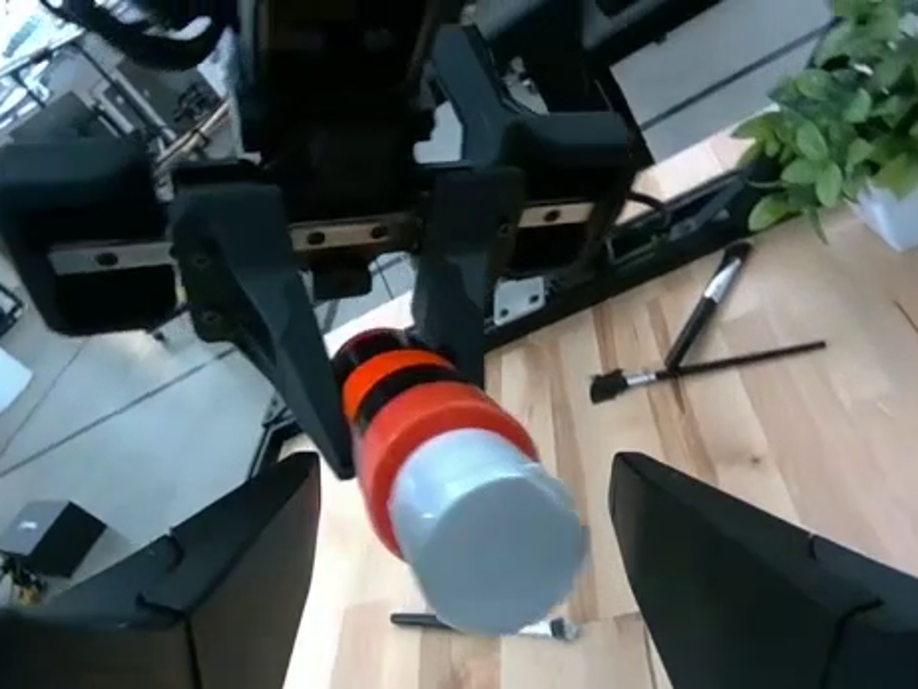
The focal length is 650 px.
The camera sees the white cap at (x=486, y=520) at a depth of 91 mm.
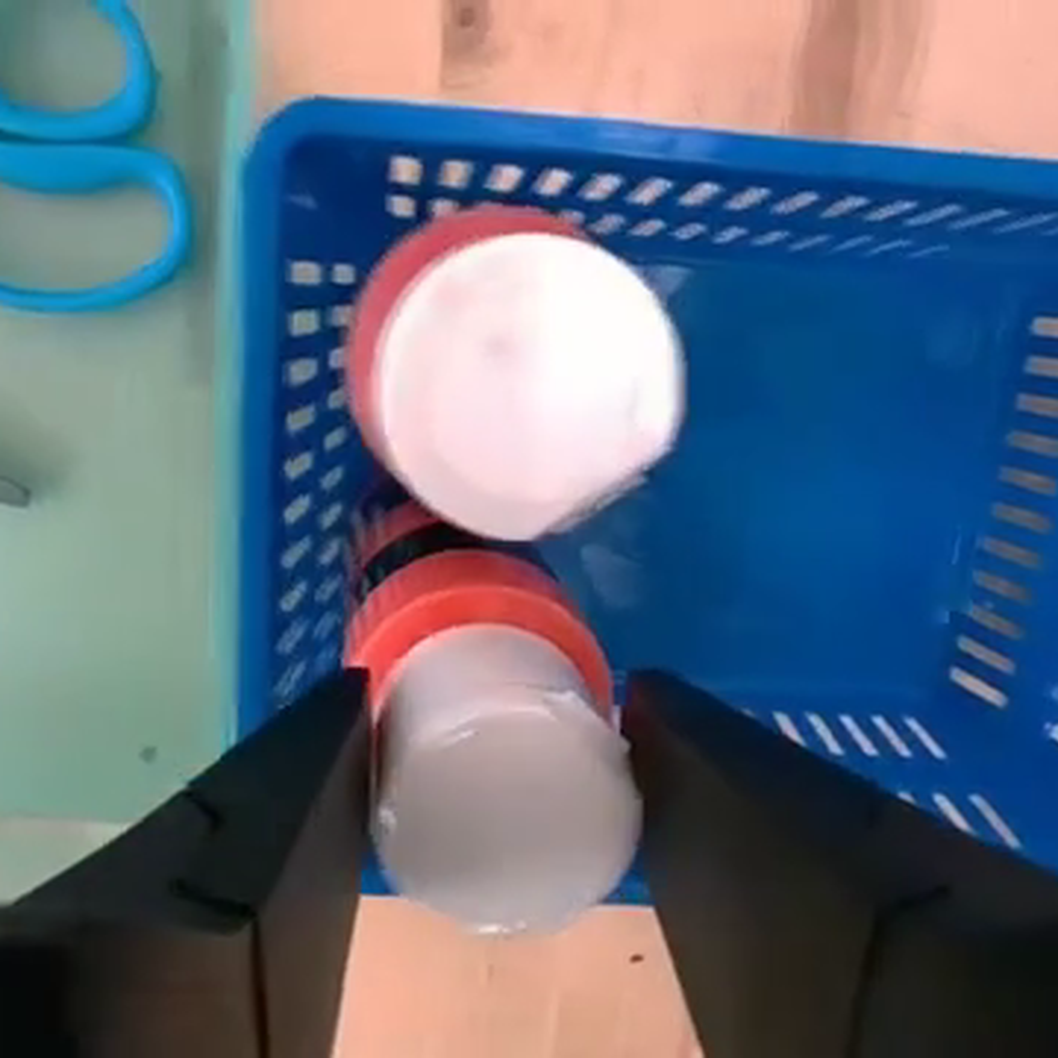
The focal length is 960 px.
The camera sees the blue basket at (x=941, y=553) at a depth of 193 mm.
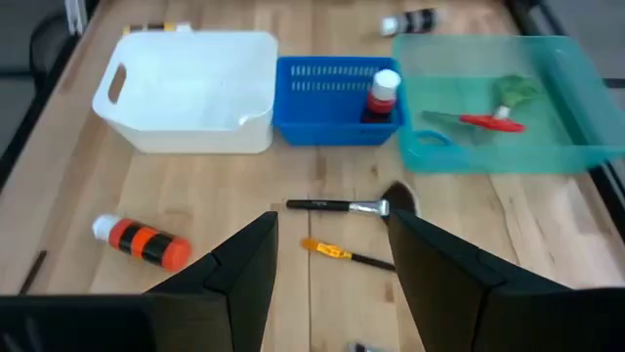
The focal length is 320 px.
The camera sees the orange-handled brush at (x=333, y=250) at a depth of 342 mm.
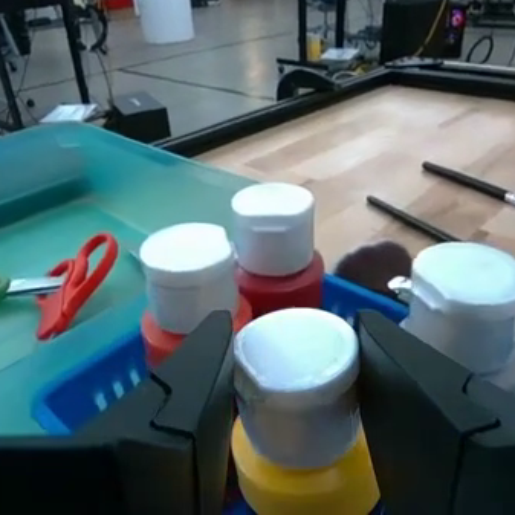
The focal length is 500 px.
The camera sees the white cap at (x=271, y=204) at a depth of 156 mm.
